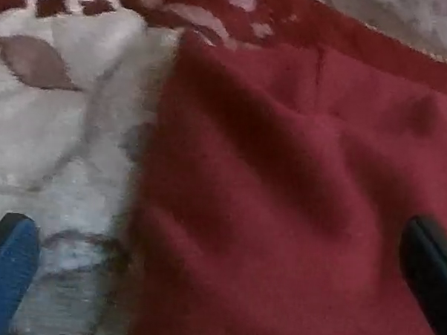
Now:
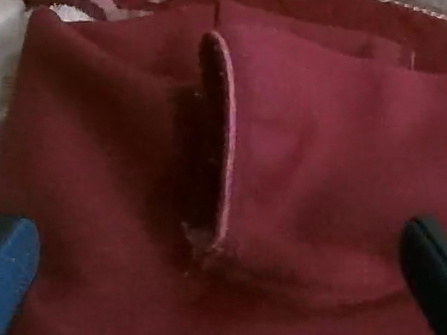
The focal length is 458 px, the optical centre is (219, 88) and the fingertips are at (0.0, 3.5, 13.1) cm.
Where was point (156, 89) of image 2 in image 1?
[291, 118]
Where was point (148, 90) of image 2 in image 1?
[286, 118]
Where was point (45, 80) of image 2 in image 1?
[195, 96]
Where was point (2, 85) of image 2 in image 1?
[143, 92]
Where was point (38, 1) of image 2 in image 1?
[163, 21]
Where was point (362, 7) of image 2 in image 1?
[421, 63]
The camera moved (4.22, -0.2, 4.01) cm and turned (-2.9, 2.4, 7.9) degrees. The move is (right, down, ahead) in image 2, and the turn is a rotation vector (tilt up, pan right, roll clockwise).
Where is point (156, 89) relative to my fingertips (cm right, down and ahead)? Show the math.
Same point in image 1: (291, 118)
Lens distortion: small
With the camera's turn undone = (291, 118) rotated by (2.9, -2.4, -7.9) degrees = (273, 86)
Disparity in x = 273 − 156 = 117 px
Pixels from centre = 273 − 219 = 54 px
Depth = (focal length × move right − pixels from centre × move ahead) / disparity = (458 × 4.22 − 54 × 4.01) / 117 = (1932.76 − 216.54) / 117 = 1716.22 / 117 = 14.7 cm
Right of the camera = (x − centre x) × depth / focal length = (156 − 219) × 14.7 / 458 = -2.0 cm
Down from the camera = (y − centre y) × depth / focal length = (89 − 88) × 14.7 / 458 = 0.0 cm
From the fingertips = (right, down, depth) − fingertips = (-2.0, 0.0, 14.7) − (0.0, 3.5, 13.1) = (-2.0, -3.5, 1.6) cm
If I closed now, would that point be between the fingertips? no
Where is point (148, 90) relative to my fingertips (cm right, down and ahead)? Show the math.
Same point in image 1: (286, 118)
Lens distortion: small
With the camera's turn undone = (286, 118) rotated by (2.9, -2.4, -7.9) degrees = (268, 87)
Disparity in x = 268 − 148 = 120 px
Pixels from centre = 268 − 219 = 49 px
Depth = (focal length × move right − pixels from centre × move ahead) / disparity = (458 × 4.22 − 49 × 4.01) / 120 = (1932.76 − 196.49) / 120 = 1736.27 / 120 = 14.5 cm
Right of the camera = (x − centre x) × depth / focal length = (148 − 219) × 14.5 / 458 = -2.2 cm
Down from the camera = (y − centre y) × depth / focal length = (90 − 88) × 14.5 / 458 = 0.1 cm
From the fingertips = (right, down, depth) − fingertips = (-2.2, 0.1, 14.5) − (0.0, 3.5, 13.1) = (-2.2, -3.4, 1.4) cm
If I closed now, would that point be between the fingertips? no
